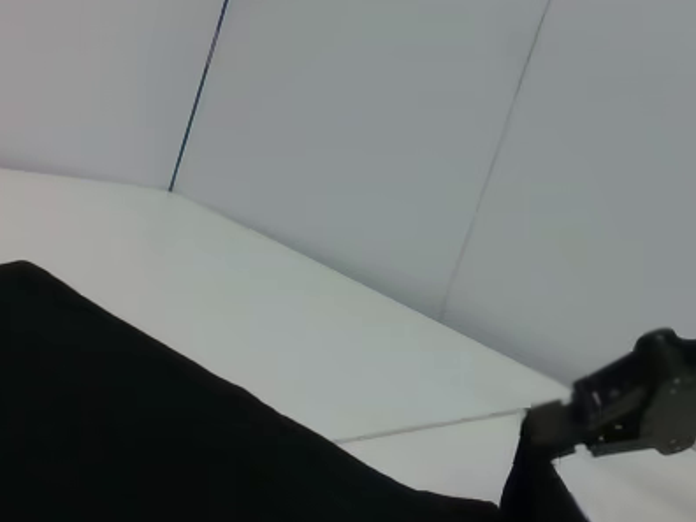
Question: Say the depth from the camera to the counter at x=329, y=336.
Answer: 86 centimetres

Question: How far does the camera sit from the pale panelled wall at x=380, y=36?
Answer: 108 centimetres

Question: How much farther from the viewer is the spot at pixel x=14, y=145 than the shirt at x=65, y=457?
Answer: 56 centimetres

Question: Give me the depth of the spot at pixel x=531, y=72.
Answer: 100 centimetres

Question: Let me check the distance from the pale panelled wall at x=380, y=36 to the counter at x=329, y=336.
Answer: 37 centimetres

